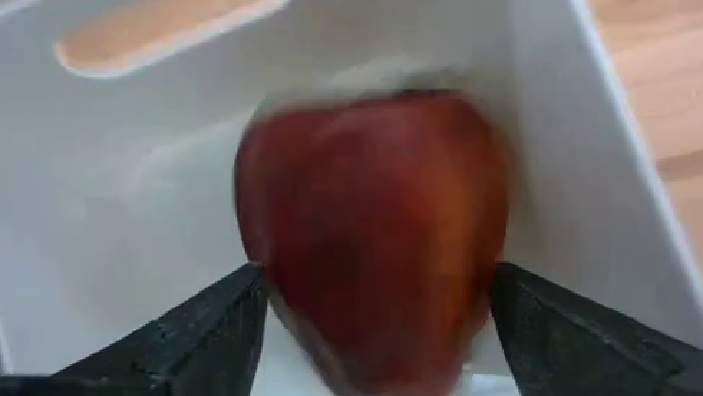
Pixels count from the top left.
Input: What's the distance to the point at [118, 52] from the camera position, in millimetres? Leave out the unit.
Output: 166
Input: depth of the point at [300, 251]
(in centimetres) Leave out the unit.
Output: 10.1
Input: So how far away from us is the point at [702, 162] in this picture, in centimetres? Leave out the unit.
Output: 13.8
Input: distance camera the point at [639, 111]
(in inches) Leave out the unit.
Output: 5.6
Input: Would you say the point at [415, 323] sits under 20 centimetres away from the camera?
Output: Yes
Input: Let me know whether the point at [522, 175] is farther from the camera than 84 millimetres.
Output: Yes
